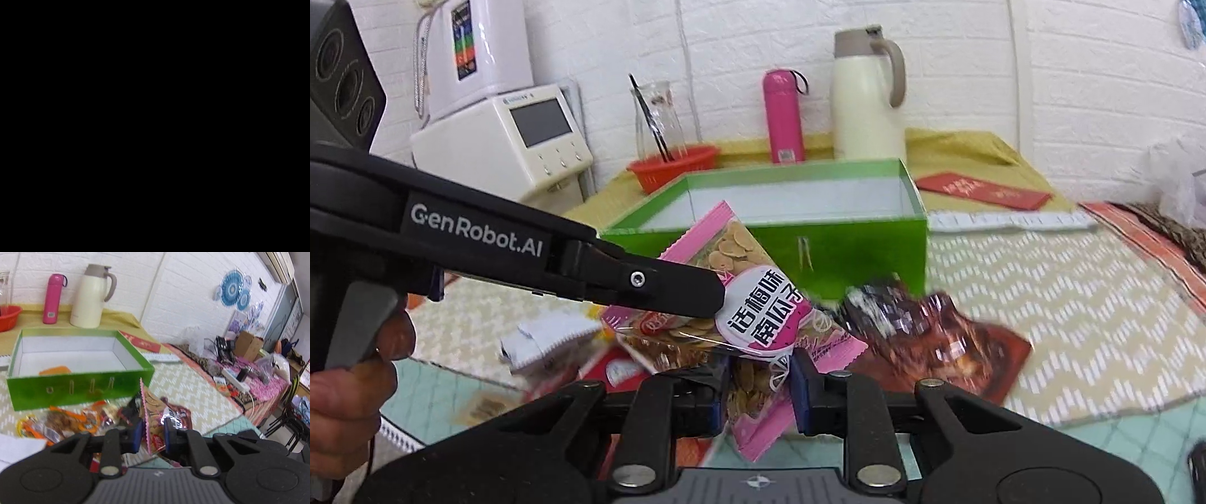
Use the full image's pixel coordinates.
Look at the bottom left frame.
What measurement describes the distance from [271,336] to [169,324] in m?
1.937

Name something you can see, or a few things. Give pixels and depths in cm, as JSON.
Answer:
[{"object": "green box", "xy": [80, 388], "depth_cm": 26.4}, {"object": "pink seed packet", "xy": [147, 418], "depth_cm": 14.2}]

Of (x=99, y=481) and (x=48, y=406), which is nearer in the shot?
(x=99, y=481)

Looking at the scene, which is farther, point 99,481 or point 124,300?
point 124,300

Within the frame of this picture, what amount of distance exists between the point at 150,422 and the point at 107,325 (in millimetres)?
661

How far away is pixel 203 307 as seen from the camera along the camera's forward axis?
105.1cm

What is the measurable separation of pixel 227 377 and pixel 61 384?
839mm

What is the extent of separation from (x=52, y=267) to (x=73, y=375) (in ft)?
1.878

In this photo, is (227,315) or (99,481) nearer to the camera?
(99,481)

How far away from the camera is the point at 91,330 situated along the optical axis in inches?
16.65

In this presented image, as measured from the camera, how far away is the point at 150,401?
6.26 inches

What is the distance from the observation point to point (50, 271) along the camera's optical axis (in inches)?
18.85

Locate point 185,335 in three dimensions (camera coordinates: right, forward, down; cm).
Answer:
(20.6, 111.6, -29.1)

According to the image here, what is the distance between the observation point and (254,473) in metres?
0.050

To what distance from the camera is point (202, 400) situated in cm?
43.5

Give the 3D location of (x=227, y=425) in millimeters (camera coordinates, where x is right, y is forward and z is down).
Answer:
(176, 374, 115)

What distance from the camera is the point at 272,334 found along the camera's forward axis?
79.74 inches

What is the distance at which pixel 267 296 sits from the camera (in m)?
1.410
